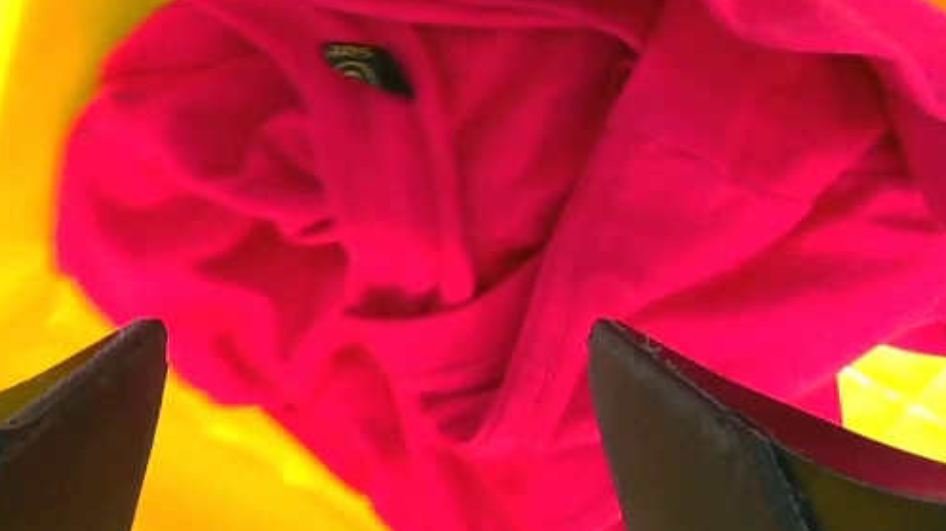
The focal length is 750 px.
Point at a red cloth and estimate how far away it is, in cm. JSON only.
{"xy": [682, 126], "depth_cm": 15.5}
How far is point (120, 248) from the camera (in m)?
0.210
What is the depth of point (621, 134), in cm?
15.9
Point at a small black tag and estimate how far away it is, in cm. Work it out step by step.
Location: (372, 65)
Edges: (325, 47), (406, 79)
Size in pixels = √((406 − 325)² + (79 − 47)²) = 87 px
Real size ≈ 2.0 cm
Depth = focal length × real size / size in pixels = 750 × 2.0 / 87 = 17.2 cm
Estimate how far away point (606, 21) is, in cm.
15.6
